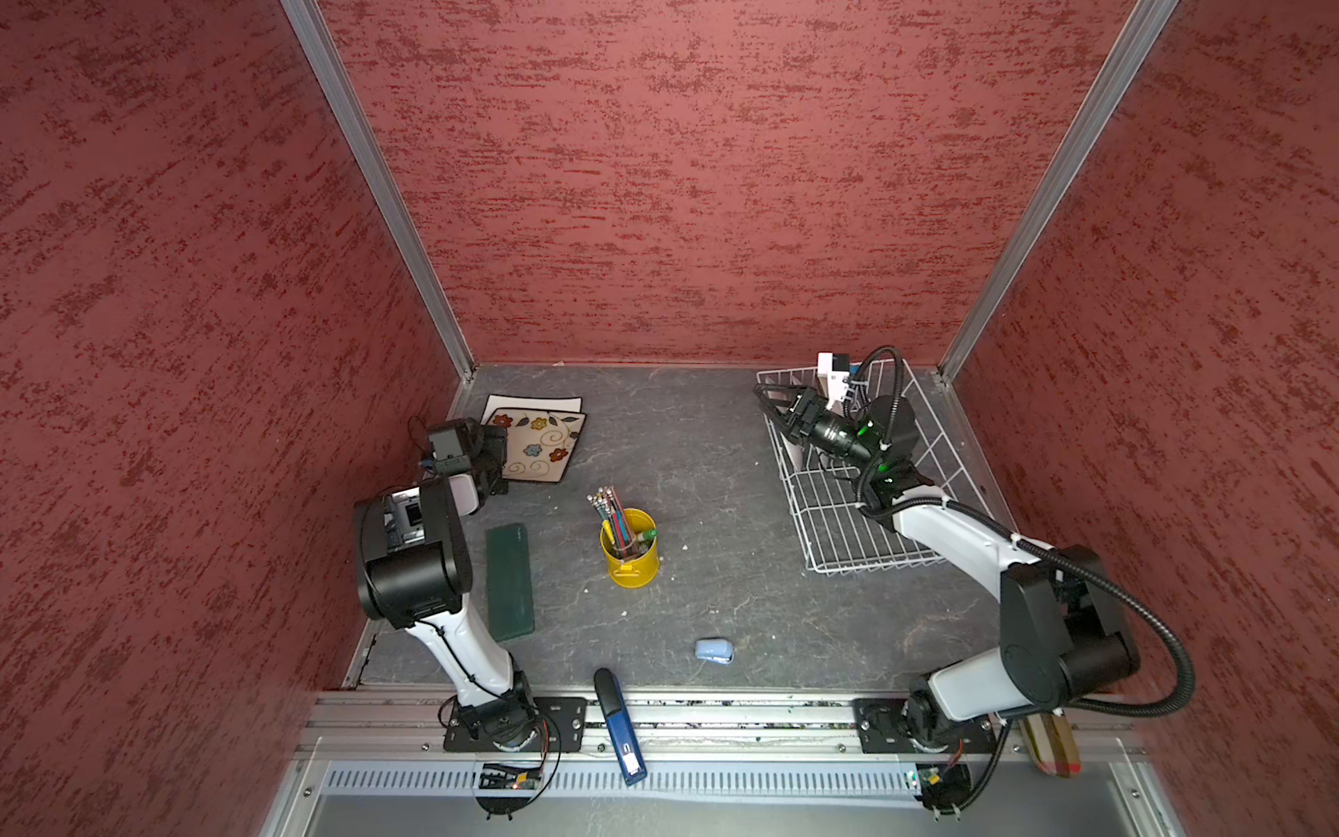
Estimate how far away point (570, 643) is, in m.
0.833
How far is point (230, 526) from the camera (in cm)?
61.8
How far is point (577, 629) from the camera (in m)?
0.846
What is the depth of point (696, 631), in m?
0.848
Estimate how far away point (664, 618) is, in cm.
86.1
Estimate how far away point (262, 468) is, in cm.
66.8
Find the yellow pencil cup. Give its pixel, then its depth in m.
(632, 557), 0.811 m
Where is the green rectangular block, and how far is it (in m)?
(507, 563), 0.905 m
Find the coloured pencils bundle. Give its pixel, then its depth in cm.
(616, 524), 81.9 cm
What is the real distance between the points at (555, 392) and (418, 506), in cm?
66.0
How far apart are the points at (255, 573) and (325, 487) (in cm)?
14.9
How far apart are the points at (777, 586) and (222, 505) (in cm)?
80.3
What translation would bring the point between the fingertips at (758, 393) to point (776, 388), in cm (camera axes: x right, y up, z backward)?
1.8, 0.5, 5.5
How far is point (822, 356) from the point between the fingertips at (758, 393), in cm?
11.2
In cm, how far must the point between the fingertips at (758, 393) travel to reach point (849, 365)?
14.1
